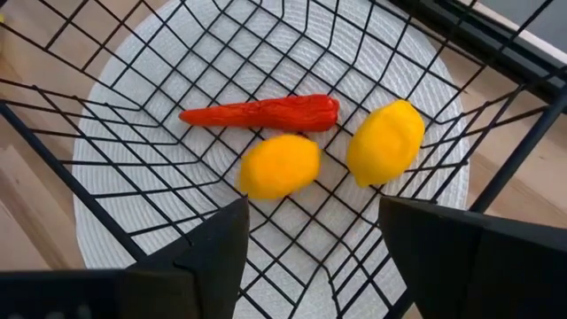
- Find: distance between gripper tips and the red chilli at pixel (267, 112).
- The red chilli at pixel (267, 112) sits 152 mm from the gripper's fingertips.
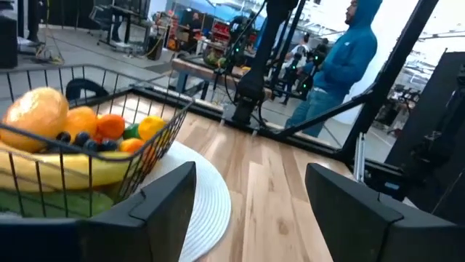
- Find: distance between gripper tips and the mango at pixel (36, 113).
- The mango at pixel (36, 113) sits 316 mm from the gripper's fingertips.
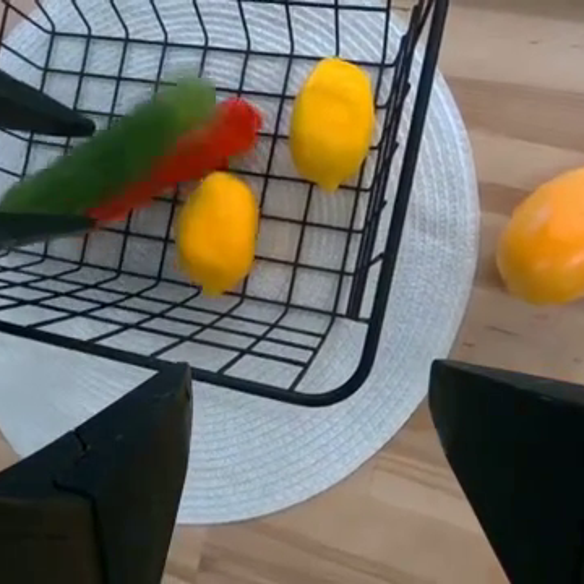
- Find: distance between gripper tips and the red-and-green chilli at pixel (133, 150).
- The red-and-green chilli at pixel (133, 150) sits 200 mm from the gripper's fingertips.
